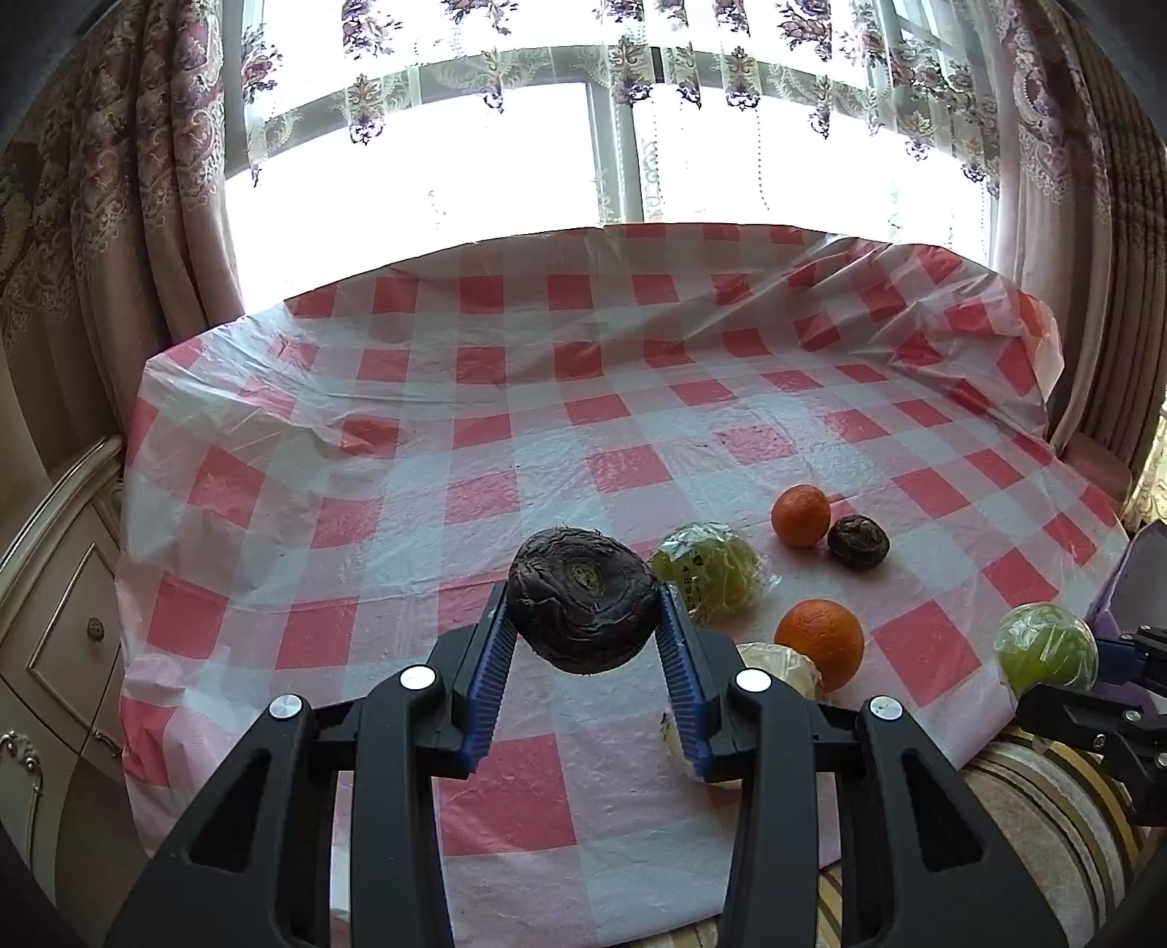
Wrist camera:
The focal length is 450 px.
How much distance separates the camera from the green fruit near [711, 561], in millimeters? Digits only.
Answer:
215
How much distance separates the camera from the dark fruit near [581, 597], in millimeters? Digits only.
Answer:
107
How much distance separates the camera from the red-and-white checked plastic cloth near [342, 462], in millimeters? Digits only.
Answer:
367
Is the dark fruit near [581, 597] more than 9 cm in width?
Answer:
no
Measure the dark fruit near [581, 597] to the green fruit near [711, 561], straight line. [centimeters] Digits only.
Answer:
12.5
